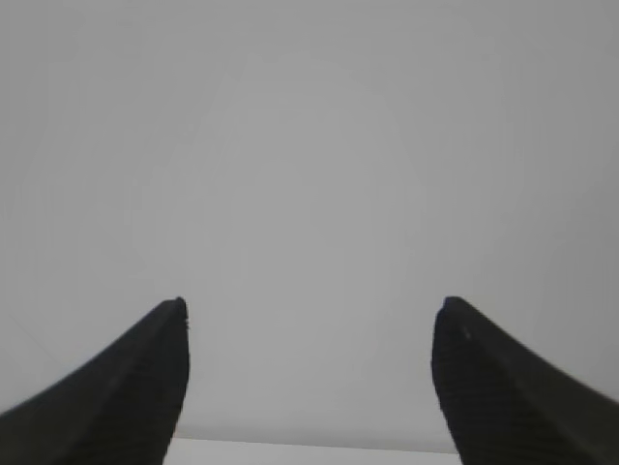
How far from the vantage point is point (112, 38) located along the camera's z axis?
0.428 m

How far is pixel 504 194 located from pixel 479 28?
5.91 inches

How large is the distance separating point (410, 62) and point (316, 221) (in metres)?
0.168

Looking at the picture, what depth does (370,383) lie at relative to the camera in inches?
19.72

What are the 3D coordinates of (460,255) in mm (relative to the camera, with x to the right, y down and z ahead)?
(145, 39, 463)

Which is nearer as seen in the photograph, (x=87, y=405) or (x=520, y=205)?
(x=87, y=405)

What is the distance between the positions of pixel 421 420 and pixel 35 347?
1.365 ft

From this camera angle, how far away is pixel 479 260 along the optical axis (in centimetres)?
46.3

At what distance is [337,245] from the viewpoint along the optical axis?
0.465 m

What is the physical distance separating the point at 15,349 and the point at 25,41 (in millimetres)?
313

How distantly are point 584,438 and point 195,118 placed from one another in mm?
420

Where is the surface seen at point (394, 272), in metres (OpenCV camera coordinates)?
(0.082, 0.057, 0.470)

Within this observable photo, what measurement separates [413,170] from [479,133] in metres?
0.067

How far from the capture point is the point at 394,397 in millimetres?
504

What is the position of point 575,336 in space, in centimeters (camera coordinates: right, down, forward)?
(26.4, 12.1, 47.8)

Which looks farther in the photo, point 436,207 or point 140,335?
point 436,207

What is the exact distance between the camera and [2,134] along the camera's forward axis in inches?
17.74

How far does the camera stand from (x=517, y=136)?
435mm

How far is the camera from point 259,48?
0.426 m

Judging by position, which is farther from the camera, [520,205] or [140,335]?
[520,205]

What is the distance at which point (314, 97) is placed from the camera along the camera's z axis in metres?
0.433
